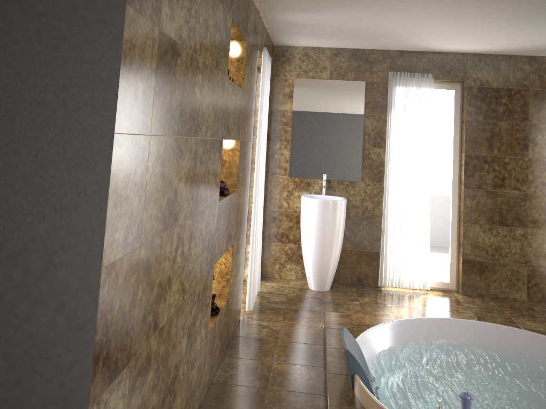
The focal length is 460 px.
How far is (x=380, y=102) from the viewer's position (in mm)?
4844

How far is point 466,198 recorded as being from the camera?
4.89 meters

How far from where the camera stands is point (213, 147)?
245 cm

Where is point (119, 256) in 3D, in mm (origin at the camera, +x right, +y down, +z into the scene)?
(-440, 144, 1392)

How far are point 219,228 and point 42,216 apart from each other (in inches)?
60.9

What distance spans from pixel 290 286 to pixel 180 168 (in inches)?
127

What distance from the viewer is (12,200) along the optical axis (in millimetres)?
1292

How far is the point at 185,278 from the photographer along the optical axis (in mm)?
2160

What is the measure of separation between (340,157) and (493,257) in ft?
6.02

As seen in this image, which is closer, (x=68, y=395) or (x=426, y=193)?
(x=68, y=395)

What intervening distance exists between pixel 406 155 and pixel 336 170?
2.43 ft

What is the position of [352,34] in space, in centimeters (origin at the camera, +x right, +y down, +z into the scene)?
(76, -159, 417)

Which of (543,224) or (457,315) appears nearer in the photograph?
(457,315)

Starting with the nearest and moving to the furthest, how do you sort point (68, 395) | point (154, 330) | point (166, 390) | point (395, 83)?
1. point (68, 395)
2. point (154, 330)
3. point (166, 390)
4. point (395, 83)

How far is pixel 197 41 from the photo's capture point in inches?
75.4

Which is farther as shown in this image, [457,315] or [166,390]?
[457,315]

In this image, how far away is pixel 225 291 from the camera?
339cm

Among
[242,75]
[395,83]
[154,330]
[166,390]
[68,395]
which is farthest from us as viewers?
[395,83]

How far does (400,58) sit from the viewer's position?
4.76m

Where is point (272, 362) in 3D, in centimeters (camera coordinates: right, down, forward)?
(-1, 100, 332)

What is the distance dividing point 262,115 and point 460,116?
7.50 feet

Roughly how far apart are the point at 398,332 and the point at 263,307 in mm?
1221

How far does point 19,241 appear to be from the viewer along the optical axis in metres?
1.30
